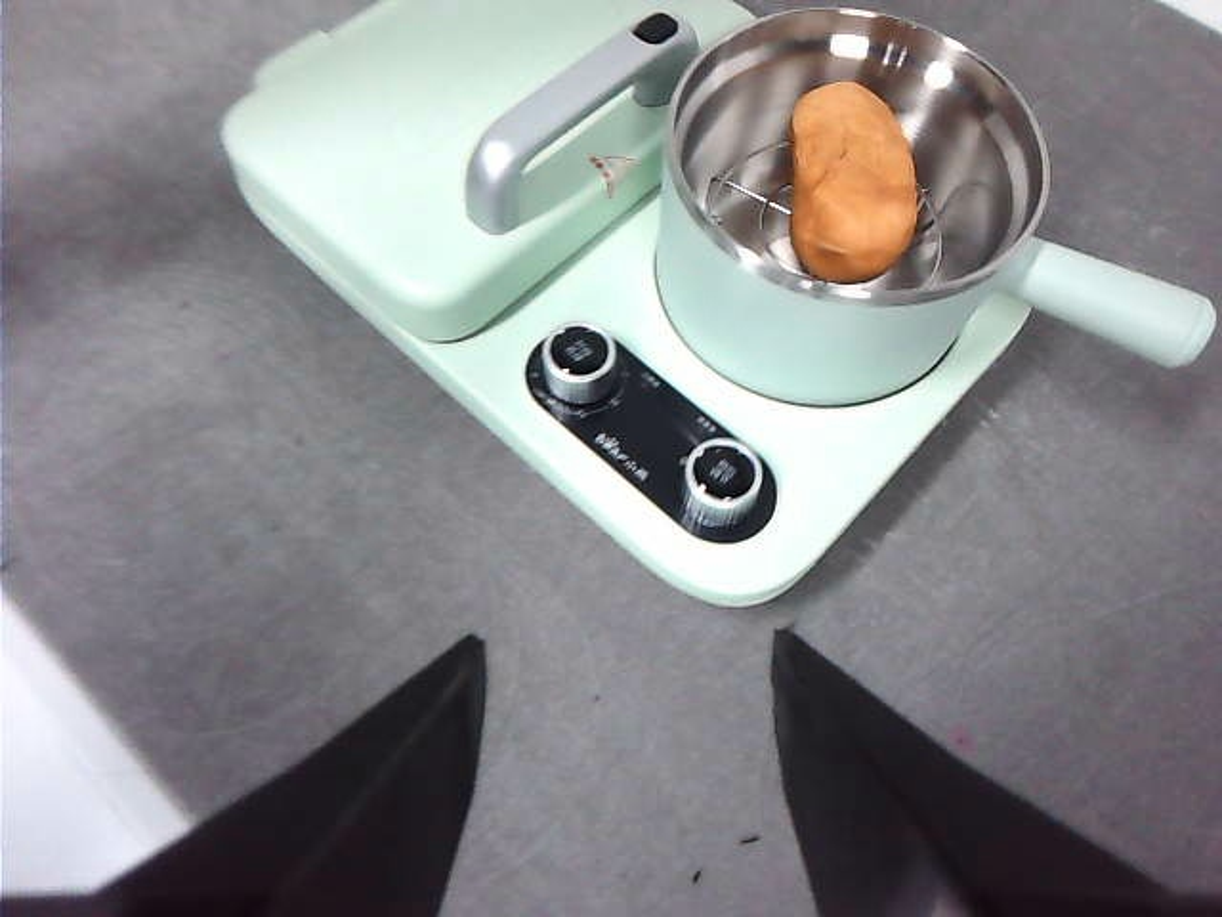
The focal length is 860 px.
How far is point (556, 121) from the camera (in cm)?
37.2
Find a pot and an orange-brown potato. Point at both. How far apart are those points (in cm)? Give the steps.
Pot: at (814, 308), depth ≈ 33.4 cm
Orange-brown potato: at (852, 176), depth ≈ 34.5 cm
Gap across the image ≈ 5.7 cm
Depth gap = 34.5 - 33.4 = 1.1 cm
Distance = sqrt(gap across the image^2 + depth gap^2) = sqrt(5.7^2 + 1.1^2) = 5.8 cm
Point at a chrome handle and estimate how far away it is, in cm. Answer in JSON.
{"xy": [554, 117], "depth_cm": 37.2}
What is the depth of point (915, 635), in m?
0.410
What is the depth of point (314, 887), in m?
0.070
